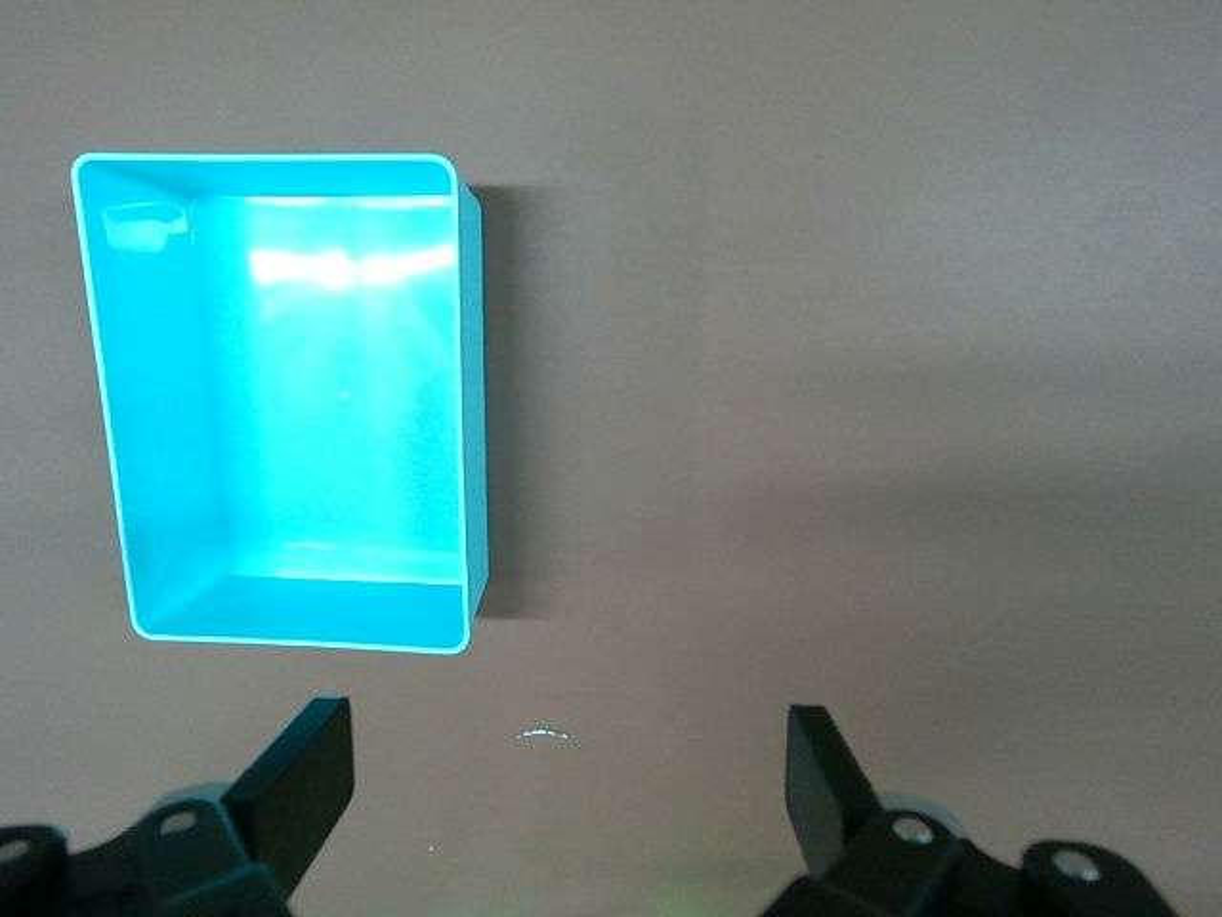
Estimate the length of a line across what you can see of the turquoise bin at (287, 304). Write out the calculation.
Real span ≈ 32.2 cm
Edges: (276, 155), (286, 642)
Span in pixels = sqrt((286 - 276)^2 + (642 - 155)^2) = 487 px
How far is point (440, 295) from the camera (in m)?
0.552
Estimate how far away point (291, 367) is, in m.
0.570
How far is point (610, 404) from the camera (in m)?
0.562
